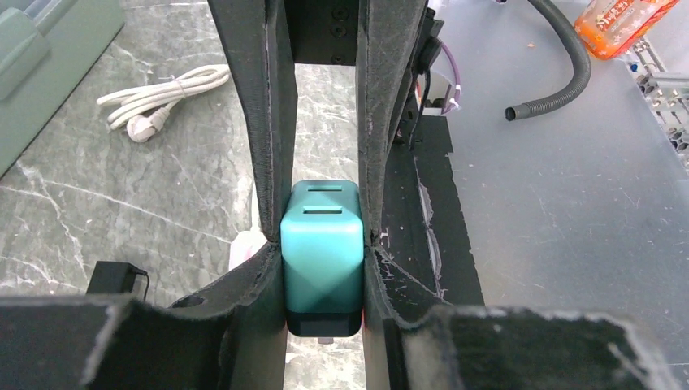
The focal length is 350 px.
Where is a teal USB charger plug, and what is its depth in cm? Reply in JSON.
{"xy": [322, 227], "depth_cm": 10.7}
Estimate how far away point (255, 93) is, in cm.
9.7
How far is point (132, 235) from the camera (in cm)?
41.2
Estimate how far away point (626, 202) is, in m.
0.505
